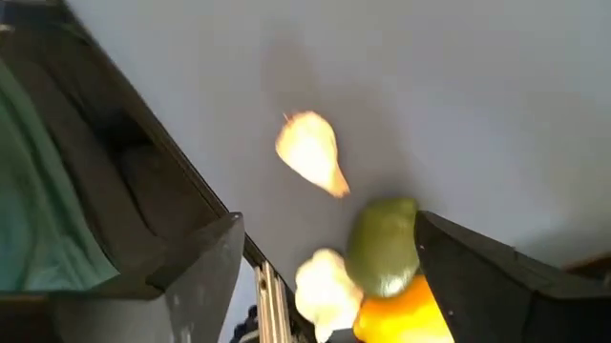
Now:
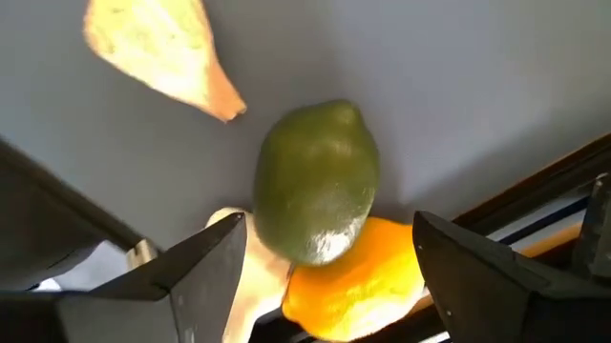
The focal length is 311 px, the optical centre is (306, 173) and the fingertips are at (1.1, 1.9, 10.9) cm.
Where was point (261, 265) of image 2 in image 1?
[345, 292]
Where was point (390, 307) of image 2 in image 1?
[429, 338]
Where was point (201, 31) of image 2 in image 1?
[332, 150]
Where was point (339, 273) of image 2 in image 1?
[395, 305]
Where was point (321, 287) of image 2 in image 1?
[382, 313]
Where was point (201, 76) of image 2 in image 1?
[329, 173]
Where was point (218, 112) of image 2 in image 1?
[333, 193]
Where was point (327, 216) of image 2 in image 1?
[390, 265]
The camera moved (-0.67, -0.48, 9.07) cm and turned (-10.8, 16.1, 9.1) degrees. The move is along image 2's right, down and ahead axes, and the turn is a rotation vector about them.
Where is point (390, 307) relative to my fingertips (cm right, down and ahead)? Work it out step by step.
Match in image 1: (429, 338)
Lens distortion: small
With the camera's turn undone = (429, 338) rotated by (10.8, -16.1, -9.1) degrees = (348, 249)
Disparity in y = 249 − 307 = -58 px
Pixels from centre = 249 − 173 = 76 px
Depth = (focal length × move down − pixels from centre × move ahead) / disparity = (311 × (-0.48) − 76 × 9.07) / (-58) = (-149.28 − 689.32) / (-58) = -838.6 / (-58) = 14.5 cm
Right of the camera = (x − centre x) × depth / focal length = (390 − 306) × 14.5 / 311 = 3.9 cm
Down from the camera = (y − centre y) × depth / focal length = (307 − 173) × 14.5 / 311 = 6.2 cm
Offset = (right, down, depth) − fingertips = (3.9, 6.2, 14.5) − (1.1, 1.9, 10.9) = (2.8, 4.3, 3.6) cm
Between the fingers? no
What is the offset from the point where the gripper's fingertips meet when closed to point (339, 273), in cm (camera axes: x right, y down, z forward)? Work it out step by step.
Match in image 1: (395, 305)
Lens distortion: small
With the camera's turn undone = (395, 305) rotated by (10.8, -16.1, -9.1) degrees = (316, 229)
Disparity in y = 229 − 273 = -44 px
Pixels from centre = 229 − 173 = 56 px
Depth = (focal length × move down − pixels from centre × move ahead) / disparity = (311 × (-0.48) − 56 × 9.07) / (-44) = (-149.28 − 507.92) / (-44) = -657.2 / (-44) = 14.9 cm
Right of the camera = (x − centre x) × depth / focal length = (339 − 306) × 14.9 / 311 = 1.6 cm
Down from the camera = (y − centre y) × depth / focal length = (273 − 173) × 14.9 / 311 = 4.8 cm
Offset = (right, down, depth) − fingertips = (1.6, 4.8, 14.9) − (1.1, 1.9, 10.9) = (0.5, 2.9, 4.0) cm
Between the fingers? no
